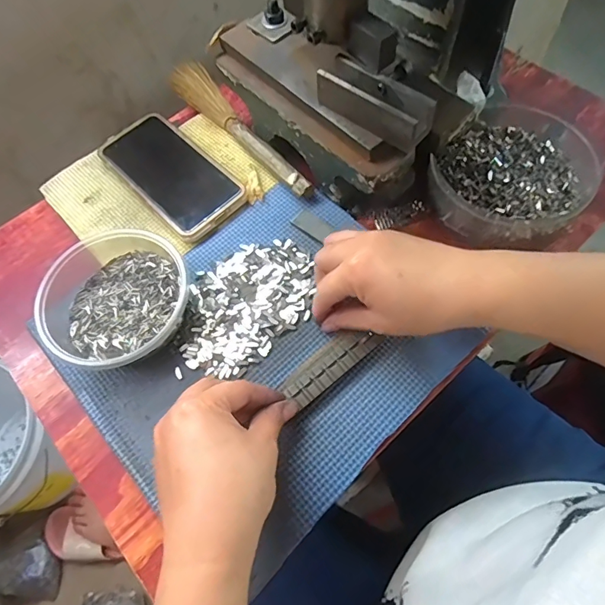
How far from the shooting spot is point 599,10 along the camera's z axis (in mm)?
1405

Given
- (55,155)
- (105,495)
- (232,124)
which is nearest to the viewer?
(105,495)

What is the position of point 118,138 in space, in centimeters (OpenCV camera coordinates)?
(-19.2, -17.1, 46.2)

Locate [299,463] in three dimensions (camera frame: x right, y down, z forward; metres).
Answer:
(-0.002, 0.116, 0.318)

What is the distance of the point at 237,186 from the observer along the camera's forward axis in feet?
1.373

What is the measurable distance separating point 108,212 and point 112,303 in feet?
0.394

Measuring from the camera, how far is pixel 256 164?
0.440 m

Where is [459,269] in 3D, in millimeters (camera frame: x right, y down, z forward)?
(99, -21, 280)

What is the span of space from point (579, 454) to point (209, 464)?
14.40 inches

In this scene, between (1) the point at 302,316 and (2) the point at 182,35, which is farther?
(2) the point at 182,35

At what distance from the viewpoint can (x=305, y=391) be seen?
0.328 metres

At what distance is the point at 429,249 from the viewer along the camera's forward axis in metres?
0.290

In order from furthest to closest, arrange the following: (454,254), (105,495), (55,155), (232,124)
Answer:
1. (55,155)
2. (232,124)
3. (105,495)
4. (454,254)

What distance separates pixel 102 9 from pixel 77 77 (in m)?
0.086

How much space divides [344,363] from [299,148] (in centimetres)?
19.6

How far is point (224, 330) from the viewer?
0.357 m

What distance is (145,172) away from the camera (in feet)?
1.418

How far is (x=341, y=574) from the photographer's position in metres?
0.417

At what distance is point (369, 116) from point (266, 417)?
0.230 metres

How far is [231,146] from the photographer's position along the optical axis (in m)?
0.456

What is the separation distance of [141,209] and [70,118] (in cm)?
26.3

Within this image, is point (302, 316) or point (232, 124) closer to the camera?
point (302, 316)
